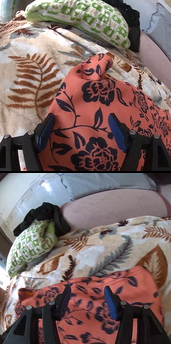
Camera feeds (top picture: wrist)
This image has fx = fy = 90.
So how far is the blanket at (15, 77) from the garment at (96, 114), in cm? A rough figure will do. 17 cm
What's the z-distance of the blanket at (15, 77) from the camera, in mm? 138 mm
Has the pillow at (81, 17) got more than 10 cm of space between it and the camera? yes
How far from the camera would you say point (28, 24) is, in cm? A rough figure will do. 27 cm
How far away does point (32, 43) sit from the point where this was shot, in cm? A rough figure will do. 21 cm
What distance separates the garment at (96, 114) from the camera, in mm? 131 mm
